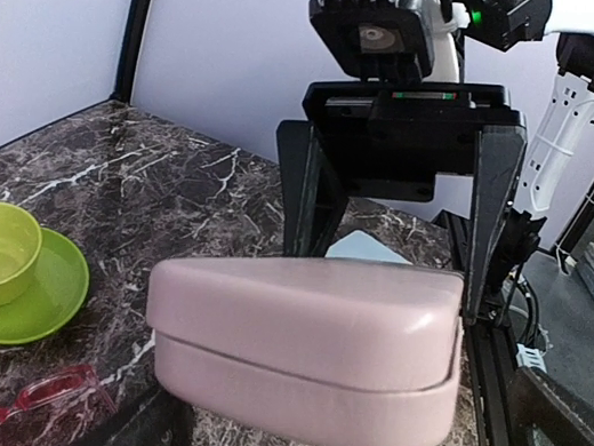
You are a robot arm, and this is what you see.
### In the tool frame, what is the left/right and up/down move toward the pink case @ [326, 353] (centimeters)?
0.5cm left / 3.9cm up

### Sideways move to line up with the green bowl @ [14, 229], please. [centimeters]
32.4cm left

### How far does the hand need to go straight ahead to be even with the green bowl @ [14, 229] (centimeters)?
18.3cm

